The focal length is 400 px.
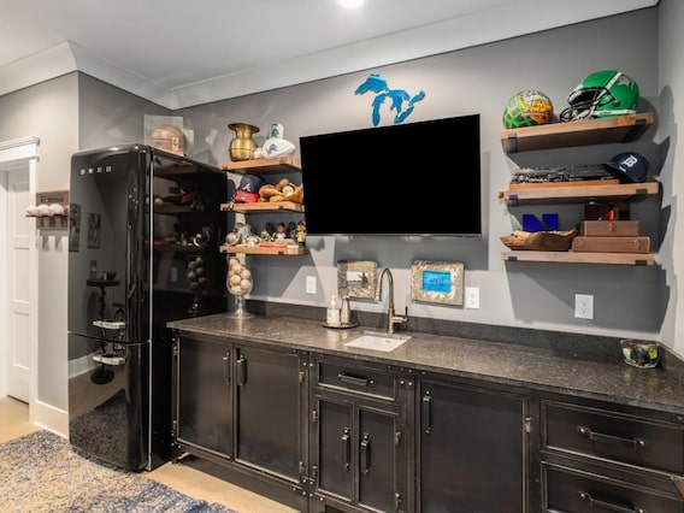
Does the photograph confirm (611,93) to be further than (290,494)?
No

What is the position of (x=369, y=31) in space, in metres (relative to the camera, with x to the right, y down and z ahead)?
(0.17, -1.35, 2.40)

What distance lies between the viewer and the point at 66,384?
9.52 feet

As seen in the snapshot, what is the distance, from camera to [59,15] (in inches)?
92.9

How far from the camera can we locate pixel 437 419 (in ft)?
5.63

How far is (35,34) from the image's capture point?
260 centimetres

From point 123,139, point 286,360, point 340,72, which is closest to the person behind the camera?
point 286,360

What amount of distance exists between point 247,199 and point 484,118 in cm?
160

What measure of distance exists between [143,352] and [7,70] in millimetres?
2488

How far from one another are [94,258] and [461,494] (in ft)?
8.03

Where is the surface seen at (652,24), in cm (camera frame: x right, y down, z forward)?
(146, -109, 183)

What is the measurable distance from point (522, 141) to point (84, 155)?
261cm

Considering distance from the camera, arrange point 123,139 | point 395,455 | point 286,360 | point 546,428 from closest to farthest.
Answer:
1. point 546,428
2. point 395,455
3. point 286,360
4. point 123,139

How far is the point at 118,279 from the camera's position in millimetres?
2450

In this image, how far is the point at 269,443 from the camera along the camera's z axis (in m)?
2.19

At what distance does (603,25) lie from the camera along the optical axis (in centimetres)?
192

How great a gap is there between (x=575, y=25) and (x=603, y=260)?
1.22 m

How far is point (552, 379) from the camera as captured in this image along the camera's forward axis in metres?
1.51

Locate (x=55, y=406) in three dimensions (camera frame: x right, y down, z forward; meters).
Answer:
(-2.08, 1.09, 2.99)

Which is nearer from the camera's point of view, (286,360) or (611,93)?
(611,93)

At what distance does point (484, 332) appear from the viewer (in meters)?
2.18

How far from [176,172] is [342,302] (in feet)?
4.50

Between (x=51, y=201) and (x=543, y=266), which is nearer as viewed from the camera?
(x=543, y=266)
